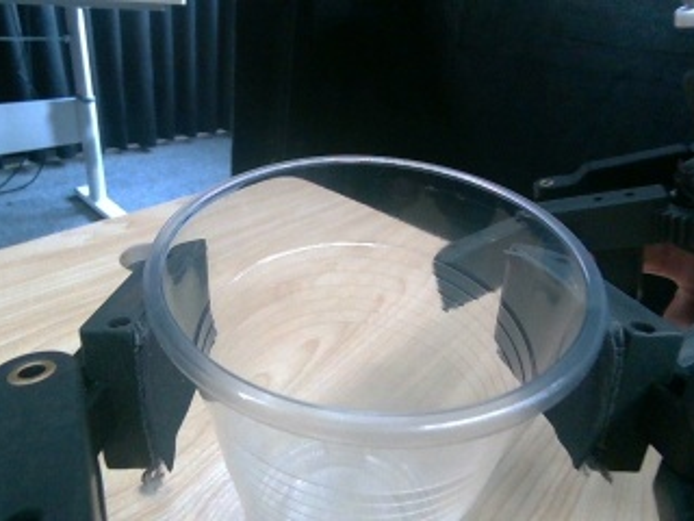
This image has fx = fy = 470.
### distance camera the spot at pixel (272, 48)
Somewhere near 138 cm.

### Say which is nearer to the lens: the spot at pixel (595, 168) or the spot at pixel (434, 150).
It's the spot at pixel (595, 168).

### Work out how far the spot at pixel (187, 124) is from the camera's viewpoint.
The depth is 241 cm.

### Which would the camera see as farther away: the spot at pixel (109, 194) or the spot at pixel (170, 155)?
The spot at pixel (170, 155), by depth.

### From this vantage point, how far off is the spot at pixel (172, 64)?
219 cm or so.

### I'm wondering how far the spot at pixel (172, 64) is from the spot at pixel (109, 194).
The distance is about 80 cm.

